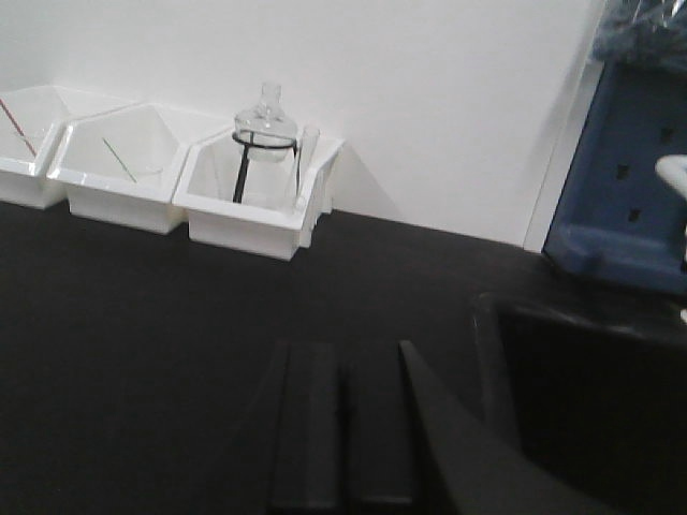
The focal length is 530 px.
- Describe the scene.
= Three white bins stand in a row along the back left of a dark surface, in front of a plain white wall. The nearest bin holds clear glassware, including a rounded vessel on a black stand, while the other two have thin red and green sticks in clear containers. A blue plastic object with holes is at the right, and dark gripper fingers show at the bottom.
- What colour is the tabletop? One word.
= Black
- Find the distance between the blue rack located at (x=633, y=182) and the camera. I need it in centimeters. Just the number.
= 69.6
- Which lies at a shorter distance from the camera: the surface at (x=40, y=89) or the surface at (x=601, y=498)?
= surface at (x=601, y=498)
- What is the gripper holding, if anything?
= Nothing visible
- If I'm looking through this camera, how far away is the surface at (x=643, y=353) in centimeters? Just the number.
= 55.3
